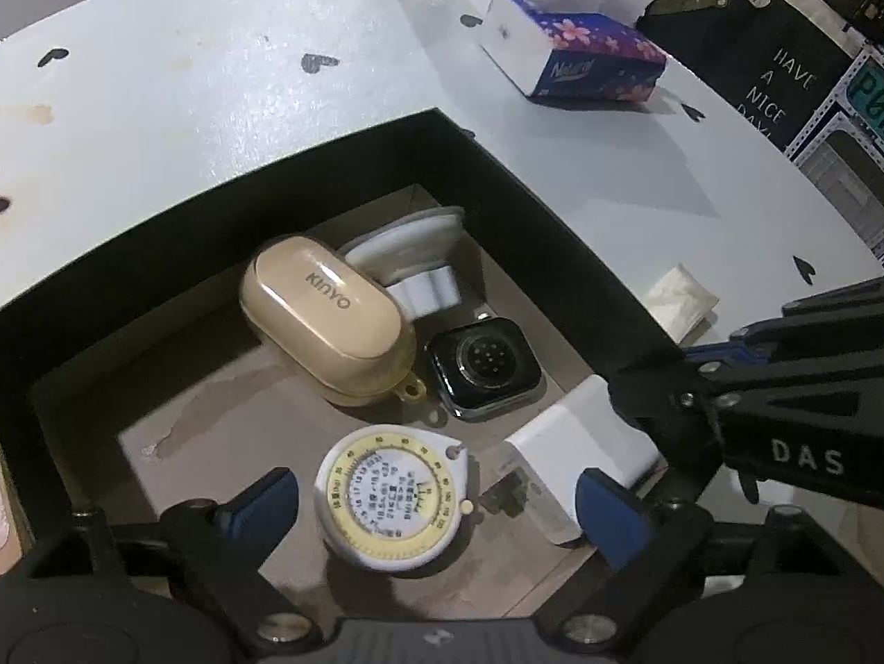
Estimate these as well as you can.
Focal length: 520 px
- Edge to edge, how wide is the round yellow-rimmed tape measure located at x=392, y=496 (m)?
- Close to 0.054 metres.
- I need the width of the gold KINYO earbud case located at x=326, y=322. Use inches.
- About 1.6 inches, judging by the image.
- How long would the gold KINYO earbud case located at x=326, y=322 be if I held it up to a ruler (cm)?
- Roughly 7.1 centimetres.
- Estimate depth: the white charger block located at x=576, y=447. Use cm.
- Maybe 18.3 centimetres.
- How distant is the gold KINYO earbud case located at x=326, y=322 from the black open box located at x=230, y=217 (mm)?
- It comes to 53 millimetres.
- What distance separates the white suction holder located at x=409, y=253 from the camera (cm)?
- About 19.4 centimetres from the camera.
